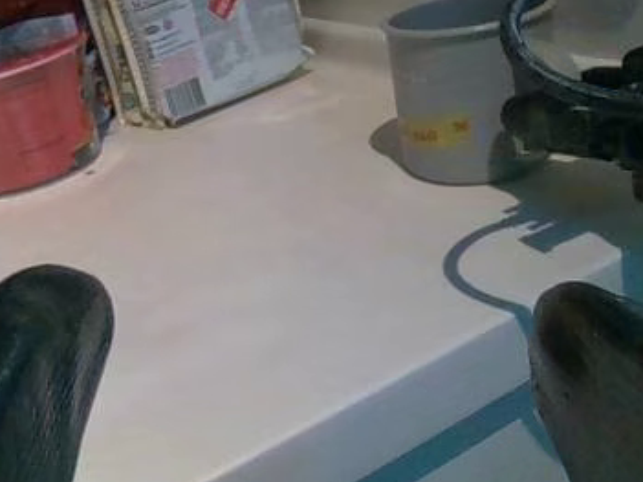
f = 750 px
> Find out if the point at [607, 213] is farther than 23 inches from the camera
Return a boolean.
false
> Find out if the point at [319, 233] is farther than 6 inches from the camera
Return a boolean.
true
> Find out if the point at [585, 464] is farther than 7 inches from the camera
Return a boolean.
false
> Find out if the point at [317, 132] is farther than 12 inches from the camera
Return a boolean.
true
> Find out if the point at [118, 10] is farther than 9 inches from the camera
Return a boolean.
true
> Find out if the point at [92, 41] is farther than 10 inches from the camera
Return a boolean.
true
